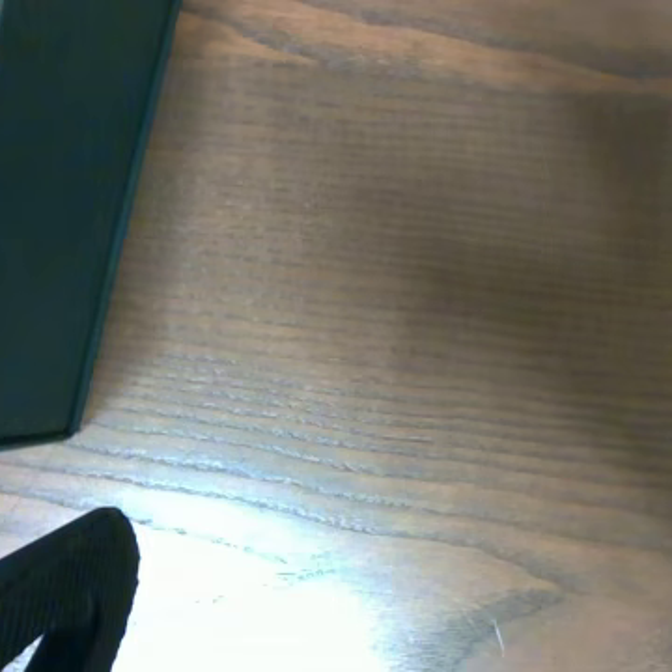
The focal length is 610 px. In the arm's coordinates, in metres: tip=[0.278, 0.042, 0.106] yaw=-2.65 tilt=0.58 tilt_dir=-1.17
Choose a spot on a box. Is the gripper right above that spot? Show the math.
Box: pixel (30, 223)
Going straight down, the gripper lands at: (396, 482)
Offset right in the picture ≈ -0.106 m
Offset up in the picture ≈ 0.076 m
Picture right, in the arm's axes = (cos(yaw), sin(yaw)) = (cos(-2.65), sin(-2.65)) = (-0.882, -0.472)
Picture up, in the arm's axes = (-sin(yaw), cos(yaw)) = (0.472, -0.882)
Move = offset right · picture right + offset up · picture up = -0.106 · (-0.882, -0.472) + 0.076 · (0.472, -0.882) = (0.129, -0.017) m
Goal = tip + move = (0.278, 0.042) + (0.129, -0.017) = (0.407, 0.025) m
Length of the move = √(0.129² + (-0.017)²) = 0.130 m
Lined up (within 0.02 m)? 0.130 ≥ 0.02, so no
